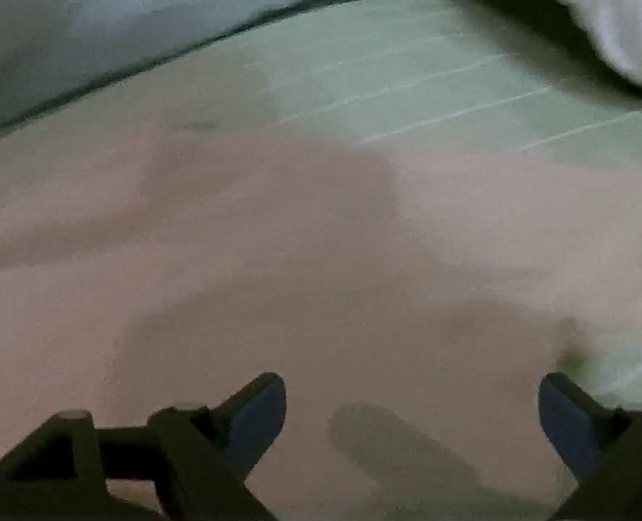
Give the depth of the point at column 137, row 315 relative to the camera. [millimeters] 246mm
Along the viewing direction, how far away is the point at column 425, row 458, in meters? 0.17m
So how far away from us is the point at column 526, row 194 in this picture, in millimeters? 239mm
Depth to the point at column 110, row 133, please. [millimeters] 371mm
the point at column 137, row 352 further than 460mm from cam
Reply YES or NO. NO
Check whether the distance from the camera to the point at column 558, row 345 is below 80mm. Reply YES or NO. NO
